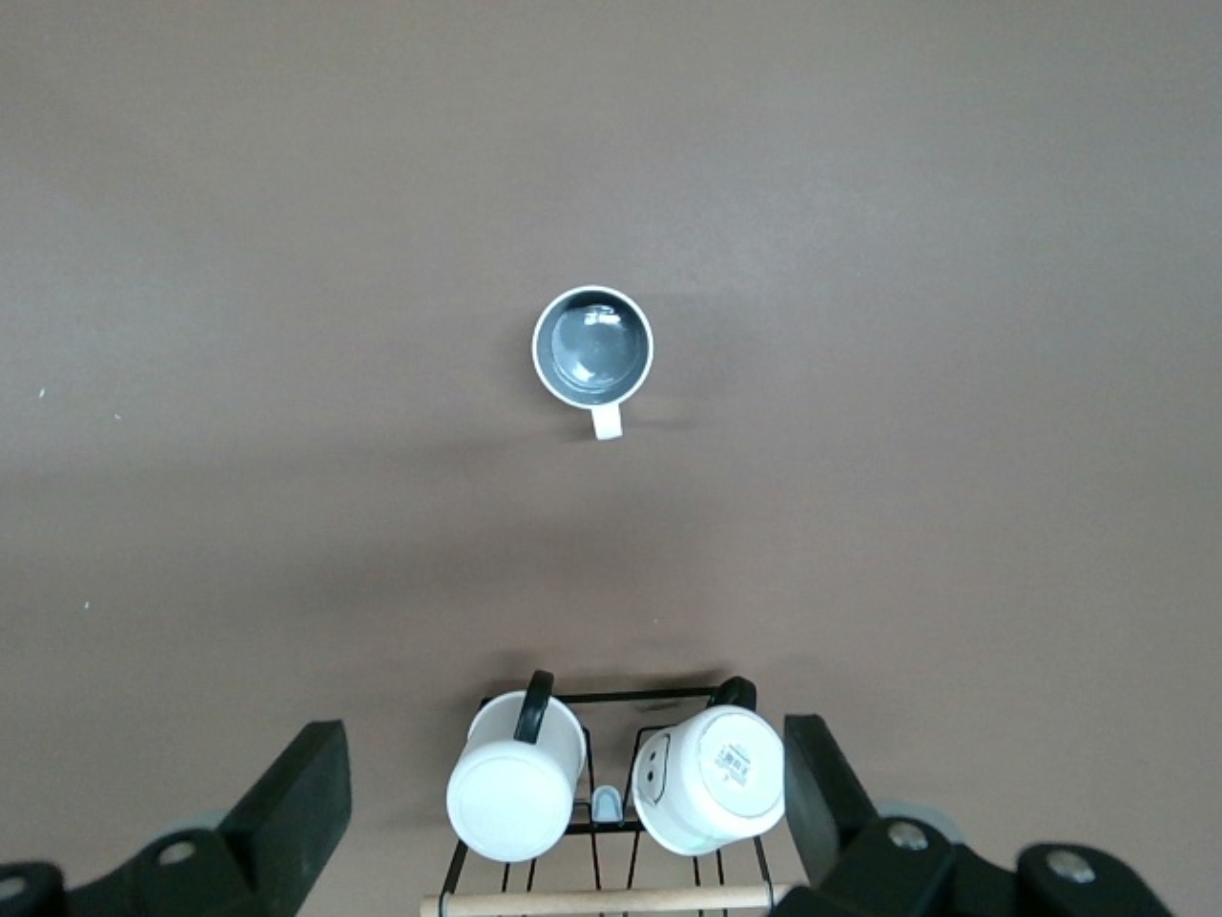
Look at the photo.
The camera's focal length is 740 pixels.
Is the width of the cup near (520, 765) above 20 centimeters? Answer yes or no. no
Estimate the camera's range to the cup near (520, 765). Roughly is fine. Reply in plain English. From the lens, the cup near (520, 765) is about 50 centimeters away.
